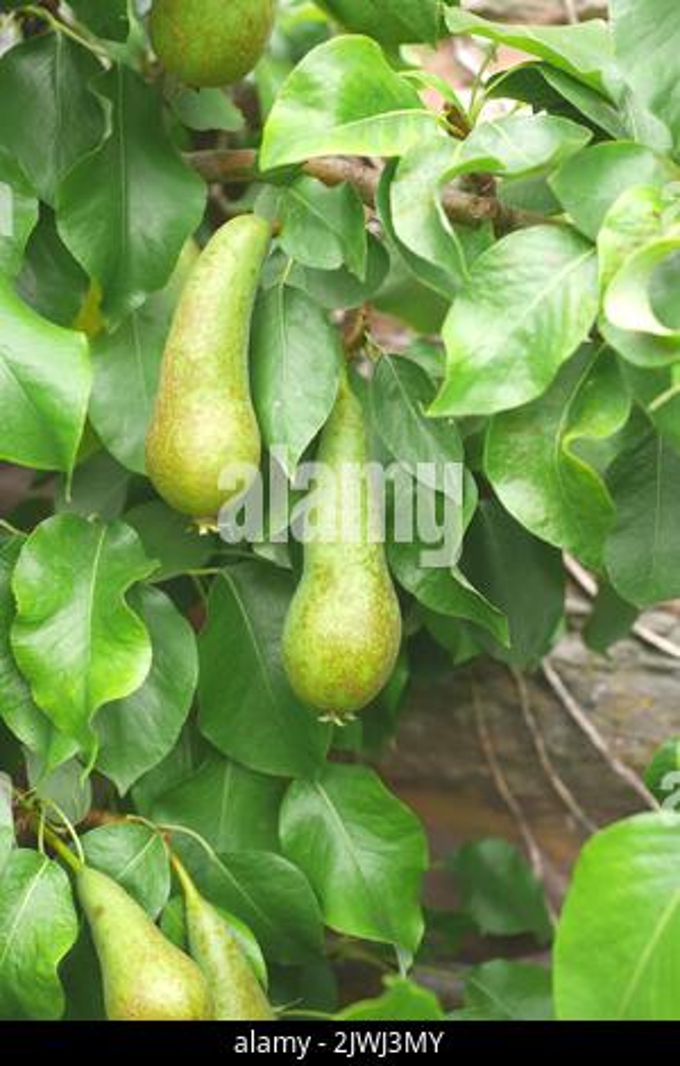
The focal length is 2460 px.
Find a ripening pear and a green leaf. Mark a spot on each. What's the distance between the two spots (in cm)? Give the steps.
Ripening pear: pixel (343, 581), depth: about 91.5 cm
Green leaf: pixel (130, 198), depth: about 97.4 cm
Difference in the image plane: about 17.2 cm
Depth difference = 97.4 - 91.5 = 5.9 cm
Distance = sqrt(difference in the image plane^2 + depth difference^2) = sqrt(17.2^2 + 5.9^2) = 18.2 cm
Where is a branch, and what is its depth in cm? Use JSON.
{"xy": [363, 184], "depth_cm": 95.3}
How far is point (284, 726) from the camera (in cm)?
99.5
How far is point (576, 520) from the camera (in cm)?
87.8
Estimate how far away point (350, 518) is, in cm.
93.3
